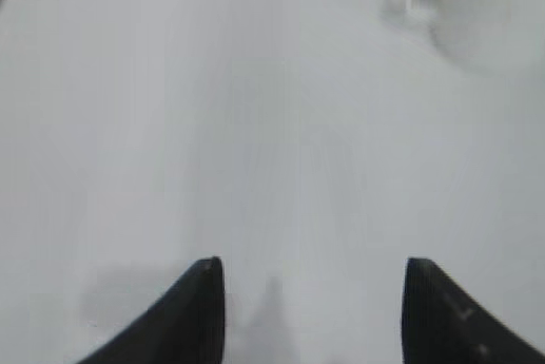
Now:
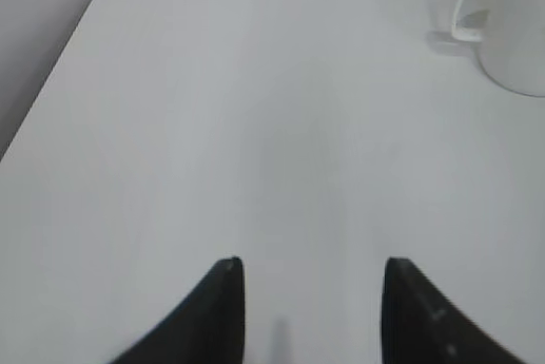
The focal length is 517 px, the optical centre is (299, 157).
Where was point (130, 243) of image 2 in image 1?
[70, 283]
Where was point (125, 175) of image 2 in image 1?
[62, 204]
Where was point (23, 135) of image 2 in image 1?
out of view
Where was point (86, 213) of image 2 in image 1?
[21, 251]
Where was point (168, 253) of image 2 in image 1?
[112, 293]
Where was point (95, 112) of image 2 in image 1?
[24, 130]
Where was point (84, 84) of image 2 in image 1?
[11, 97]
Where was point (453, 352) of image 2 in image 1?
on the gripper
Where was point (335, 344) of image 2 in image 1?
out of view
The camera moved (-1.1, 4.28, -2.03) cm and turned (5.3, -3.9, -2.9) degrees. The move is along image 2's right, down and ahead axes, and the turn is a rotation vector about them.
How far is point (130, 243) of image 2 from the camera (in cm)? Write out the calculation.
In image 1: (70, 283)
Lens distortion: small
With the camera's turn undone = (70, 283) rotated by (-5.3, 3.9, 2.9) degrees = (98, 320)
Parallax in y = 320 − 243 = 77 px
Pixels from centre = 320 − 157 = 163 px
Depth = (focal length × move down − pixels from centre × move ahead) / parallax = (517 × 4.28 − 163 × (-2.03)) / 77 = (2212.76 − (-330.89)) / 77 = 2543.65 / 77 = 33.0 cm
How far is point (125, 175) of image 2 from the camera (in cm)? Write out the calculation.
In image 1: (62, 204)
Lens distortion: small
With the camera's turn undone = (62, 204) rotated by (-5.3, 3.9, 2.9) degrees = (98, 240)
Parallax in y = 240 − 175 = 65 px
Pixels from centre = 240 − 157 = 83 px
Depth = (focal length × move down − pixels from centre × move ahead) / parallax = (517 × 4.28 − 83 × (-2.03)) / 65 = (2212.76 − (-168.49)) / 65 = 2381.25 / 65 = 36.6 cm
